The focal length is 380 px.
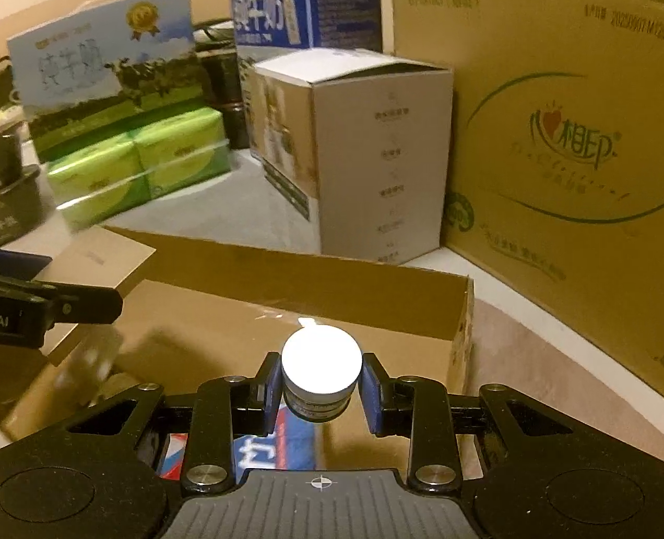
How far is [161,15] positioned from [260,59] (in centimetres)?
17.0

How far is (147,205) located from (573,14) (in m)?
0.531

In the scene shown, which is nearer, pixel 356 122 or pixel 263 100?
pixel 356 122

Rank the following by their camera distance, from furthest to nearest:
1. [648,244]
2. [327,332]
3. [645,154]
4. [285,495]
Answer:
[648,244] > [645,154] > [327,332] > [285,495]

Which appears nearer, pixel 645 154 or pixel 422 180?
pixel 645 154

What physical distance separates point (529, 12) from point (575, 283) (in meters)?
0.209

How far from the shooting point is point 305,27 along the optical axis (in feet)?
1.126

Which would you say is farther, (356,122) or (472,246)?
(472,246)

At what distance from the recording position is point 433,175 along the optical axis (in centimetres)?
33.0

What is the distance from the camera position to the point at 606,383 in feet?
0.791

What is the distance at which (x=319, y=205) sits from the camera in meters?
0.290

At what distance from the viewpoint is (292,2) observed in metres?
0.339

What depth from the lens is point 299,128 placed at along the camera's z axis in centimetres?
26.6

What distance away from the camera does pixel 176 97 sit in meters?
0.506

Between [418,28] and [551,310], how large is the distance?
0.273 metres

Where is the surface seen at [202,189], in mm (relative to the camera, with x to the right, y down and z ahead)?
(-183, -114, 523)

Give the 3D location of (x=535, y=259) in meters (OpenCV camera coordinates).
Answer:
(0.171, -0.008, 0.298)

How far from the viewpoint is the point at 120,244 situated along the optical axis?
212mm

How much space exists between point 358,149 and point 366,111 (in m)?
0.029

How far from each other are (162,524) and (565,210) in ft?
0.991

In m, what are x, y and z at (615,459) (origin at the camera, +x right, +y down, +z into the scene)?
(0.053, 0.035, 0.052)

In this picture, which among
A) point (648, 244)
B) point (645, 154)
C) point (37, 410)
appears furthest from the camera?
point (37, 410)

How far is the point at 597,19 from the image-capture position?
0.539ft
